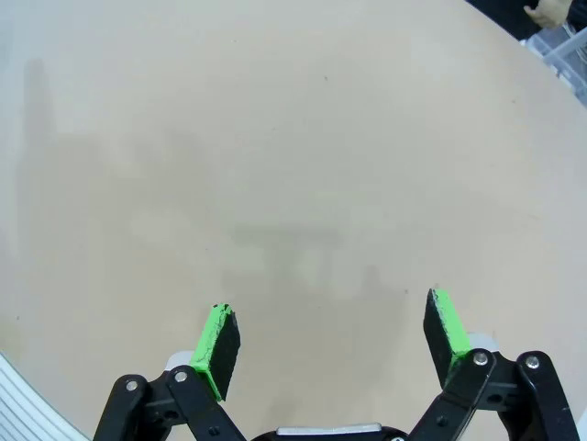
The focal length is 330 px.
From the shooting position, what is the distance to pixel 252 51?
0.278 metres

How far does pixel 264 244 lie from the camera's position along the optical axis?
25.2 centimetres

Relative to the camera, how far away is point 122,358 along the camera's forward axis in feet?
0.742

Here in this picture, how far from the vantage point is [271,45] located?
0.917 feet

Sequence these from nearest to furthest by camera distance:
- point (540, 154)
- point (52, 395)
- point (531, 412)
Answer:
point (531, 412) < point (52, 395) < point (540, 154)

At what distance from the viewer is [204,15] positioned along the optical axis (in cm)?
28.1

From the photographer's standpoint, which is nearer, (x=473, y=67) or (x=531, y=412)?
(x=531, y=412)

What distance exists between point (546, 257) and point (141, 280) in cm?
38.0

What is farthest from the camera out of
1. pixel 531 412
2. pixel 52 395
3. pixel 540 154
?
pixel 540 154

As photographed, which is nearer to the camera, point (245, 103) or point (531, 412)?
point (531, 412)

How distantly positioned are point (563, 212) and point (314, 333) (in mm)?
302

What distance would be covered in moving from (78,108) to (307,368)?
0.309 meters

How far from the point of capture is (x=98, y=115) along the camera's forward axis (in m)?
0.255

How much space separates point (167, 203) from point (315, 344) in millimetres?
159

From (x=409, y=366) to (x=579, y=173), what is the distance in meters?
0.316

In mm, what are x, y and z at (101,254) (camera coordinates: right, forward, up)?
(-160, 238, -22)

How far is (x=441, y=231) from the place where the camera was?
0.877 feet

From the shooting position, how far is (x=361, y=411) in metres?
0.239

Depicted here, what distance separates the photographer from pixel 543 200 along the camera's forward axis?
0.285m

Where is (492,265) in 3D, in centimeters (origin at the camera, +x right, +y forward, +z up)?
(17.7, 26.7, -3.6)

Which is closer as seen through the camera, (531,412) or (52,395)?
(531,412)

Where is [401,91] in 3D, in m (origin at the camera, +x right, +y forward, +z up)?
(0.096, 0.283, 0.126)

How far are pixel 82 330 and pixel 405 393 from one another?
27.4cm
